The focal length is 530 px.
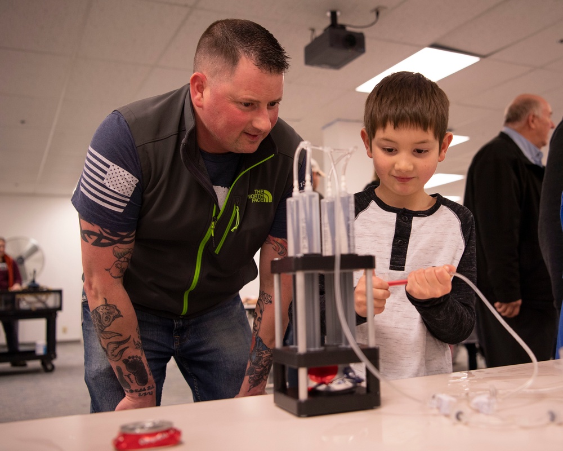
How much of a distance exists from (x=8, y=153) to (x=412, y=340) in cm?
709

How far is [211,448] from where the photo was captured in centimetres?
55

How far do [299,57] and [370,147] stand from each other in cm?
317

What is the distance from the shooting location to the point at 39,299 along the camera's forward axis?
616 cm

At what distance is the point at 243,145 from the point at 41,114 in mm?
4848

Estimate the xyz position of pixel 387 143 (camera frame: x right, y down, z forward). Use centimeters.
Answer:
(22, -17, 107)

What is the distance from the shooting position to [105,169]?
1165mm

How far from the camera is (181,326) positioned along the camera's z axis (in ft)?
4.76

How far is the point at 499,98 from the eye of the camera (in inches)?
204

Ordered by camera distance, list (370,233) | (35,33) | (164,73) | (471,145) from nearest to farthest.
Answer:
(370,233)
(35,33)
(164,73)
(471,145)

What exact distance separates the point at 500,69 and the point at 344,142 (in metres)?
1.87

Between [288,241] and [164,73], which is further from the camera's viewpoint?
[164,73]

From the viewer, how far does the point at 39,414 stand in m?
3.92

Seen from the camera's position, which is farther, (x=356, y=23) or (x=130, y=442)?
(x=356, y=23)

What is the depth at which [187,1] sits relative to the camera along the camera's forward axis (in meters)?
3.23

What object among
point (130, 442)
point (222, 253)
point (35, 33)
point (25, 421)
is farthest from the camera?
point (35, 33)

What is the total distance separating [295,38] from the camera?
379 cm

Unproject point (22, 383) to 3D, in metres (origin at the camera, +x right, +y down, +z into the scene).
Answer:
(-2.70, 1.64, 5.49)

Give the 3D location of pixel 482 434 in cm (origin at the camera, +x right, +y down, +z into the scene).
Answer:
(22, 23, 59)

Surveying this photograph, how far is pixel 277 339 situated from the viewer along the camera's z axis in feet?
2.46

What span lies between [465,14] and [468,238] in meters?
2.86

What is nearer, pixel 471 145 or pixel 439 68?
pixel 439 68

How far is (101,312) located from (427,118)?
0.85m
